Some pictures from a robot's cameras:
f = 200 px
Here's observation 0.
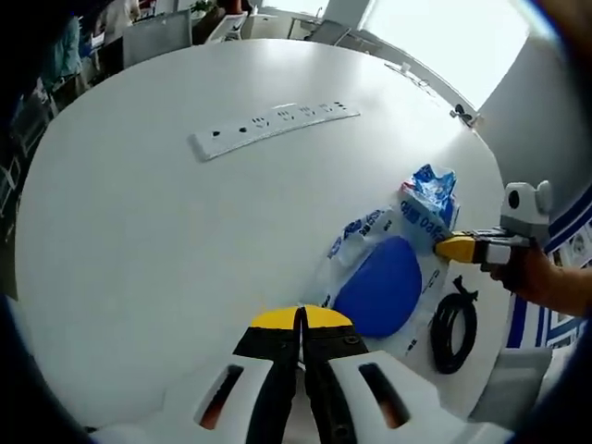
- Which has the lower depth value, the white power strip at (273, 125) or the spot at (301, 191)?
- the spot at (301, 191)
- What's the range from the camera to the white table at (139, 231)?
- 13.2 centimetres
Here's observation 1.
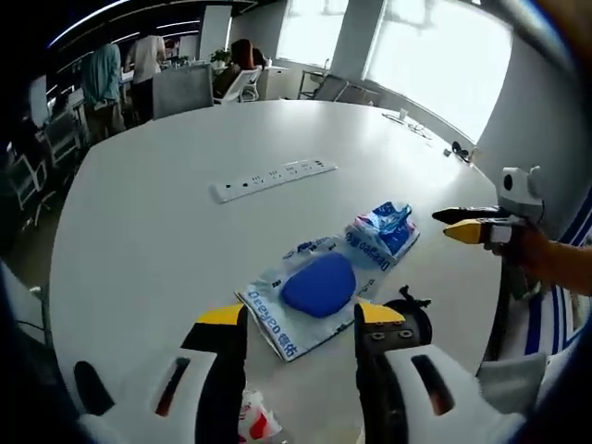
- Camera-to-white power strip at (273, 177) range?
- 39.9 centimetres
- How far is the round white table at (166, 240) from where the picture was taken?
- 25.2 centimetres
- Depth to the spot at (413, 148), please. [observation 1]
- 77.3 centimetres
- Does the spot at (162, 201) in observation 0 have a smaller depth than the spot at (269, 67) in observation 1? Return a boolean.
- true
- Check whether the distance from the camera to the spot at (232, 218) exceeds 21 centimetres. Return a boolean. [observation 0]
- false
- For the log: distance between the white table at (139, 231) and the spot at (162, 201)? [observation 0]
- 3.8 centimetres
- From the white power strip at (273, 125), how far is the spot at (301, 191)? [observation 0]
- 11.1 centimetres
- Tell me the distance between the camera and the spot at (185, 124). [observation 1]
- 53.3 centimetres
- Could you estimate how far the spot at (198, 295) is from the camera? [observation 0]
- 12.8 centimetres
